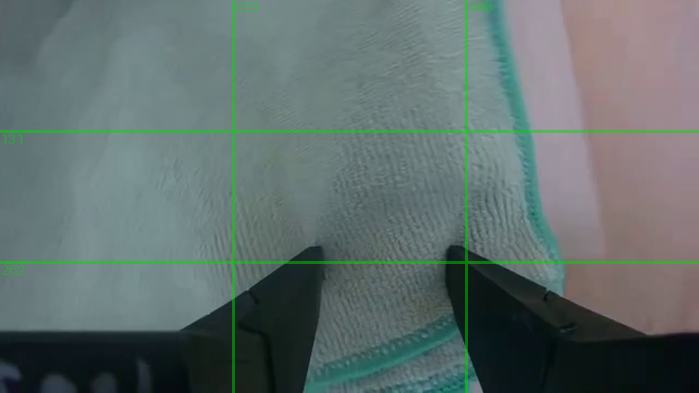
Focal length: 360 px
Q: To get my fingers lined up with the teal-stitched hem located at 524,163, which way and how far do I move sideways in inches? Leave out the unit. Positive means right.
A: 1.7
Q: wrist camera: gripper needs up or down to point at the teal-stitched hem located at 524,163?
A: up
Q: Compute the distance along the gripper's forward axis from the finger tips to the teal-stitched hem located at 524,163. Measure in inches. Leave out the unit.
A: 0.4
